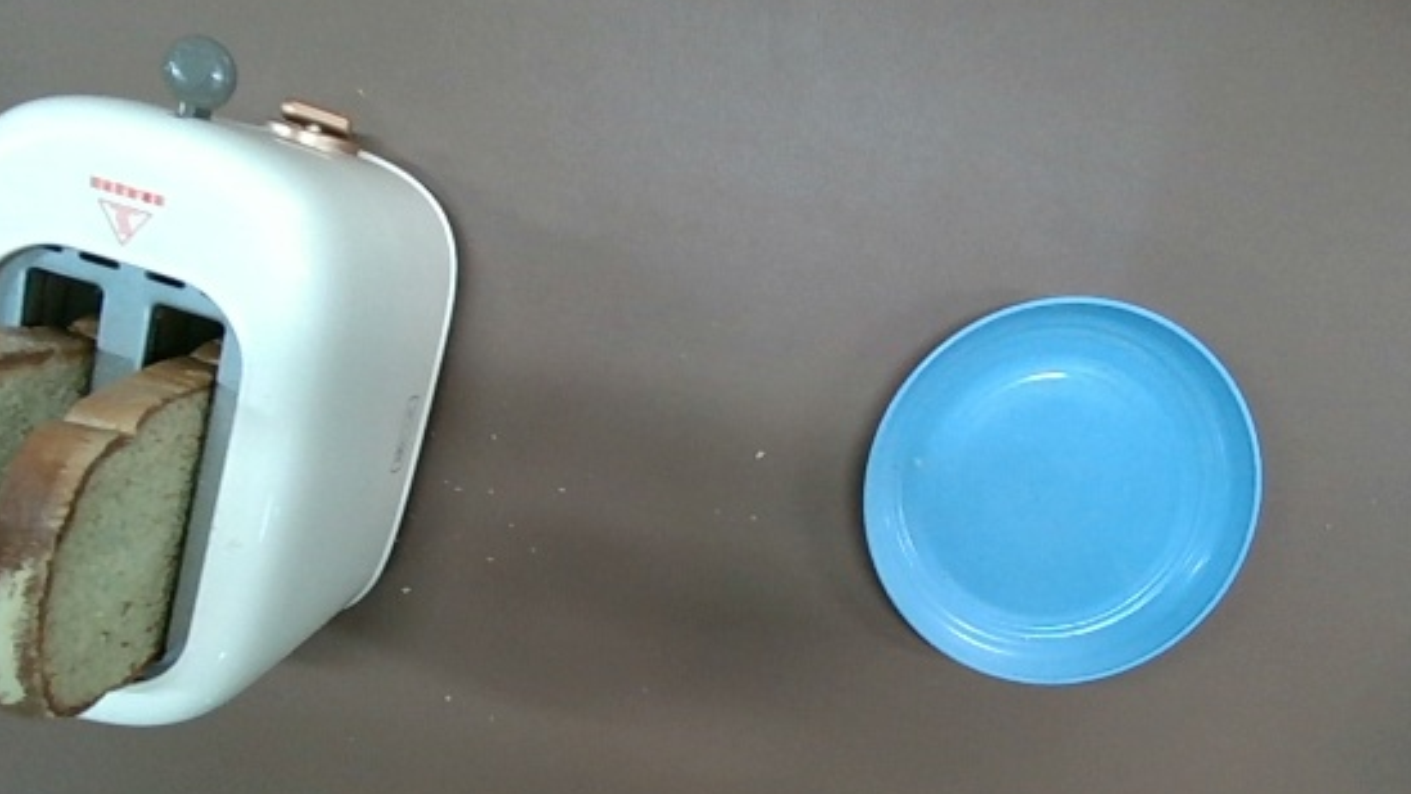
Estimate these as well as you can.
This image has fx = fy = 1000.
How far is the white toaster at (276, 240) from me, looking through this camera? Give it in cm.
I'd say 33.2 cm.
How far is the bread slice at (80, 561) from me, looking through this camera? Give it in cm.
I'd say 29.5 cm.
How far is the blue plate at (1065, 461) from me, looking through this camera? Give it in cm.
I'd say 51.2 cm.
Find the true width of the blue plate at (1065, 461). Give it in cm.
About 20.0 cm, judging by the image.
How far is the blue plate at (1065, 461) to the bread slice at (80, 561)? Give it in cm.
~42.2 cm
